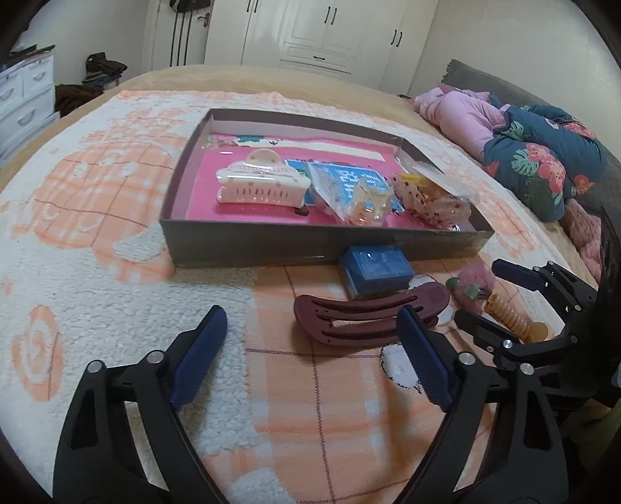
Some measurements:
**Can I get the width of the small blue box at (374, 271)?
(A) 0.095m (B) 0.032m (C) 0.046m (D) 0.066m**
B

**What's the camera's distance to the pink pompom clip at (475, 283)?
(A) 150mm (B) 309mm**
A

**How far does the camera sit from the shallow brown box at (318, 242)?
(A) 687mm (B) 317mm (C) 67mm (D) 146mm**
D

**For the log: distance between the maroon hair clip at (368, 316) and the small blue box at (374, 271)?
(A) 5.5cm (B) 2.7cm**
B

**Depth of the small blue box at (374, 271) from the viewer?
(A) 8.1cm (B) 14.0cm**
B

